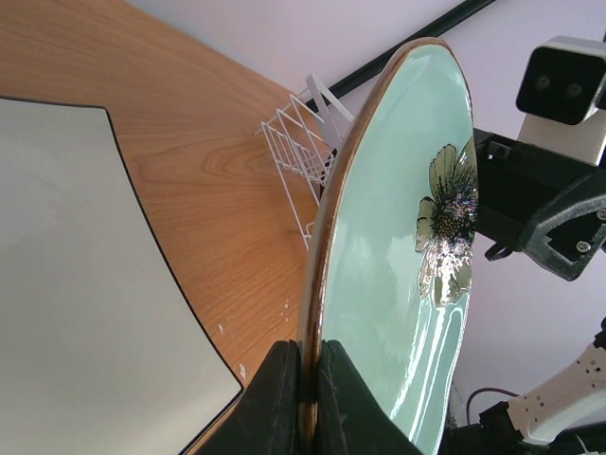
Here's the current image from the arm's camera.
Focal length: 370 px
How far is the spot at pixel (105, 316) to the spot at pixel (147, 79)?
A) 257 mm
B) 176 mm
Answer: A
How far is the spot at pixel (314, 428) to the spot at pixel (584, 300)?
A) 2070 mm
B) 491 mm
C) 1008 mm
D) 4249 mm
Answer: C
How far is the spot at pixel (461, 187) to the spot at pixel (157, 412)?
A) 130 mm
B) 199 mm
Answer: B
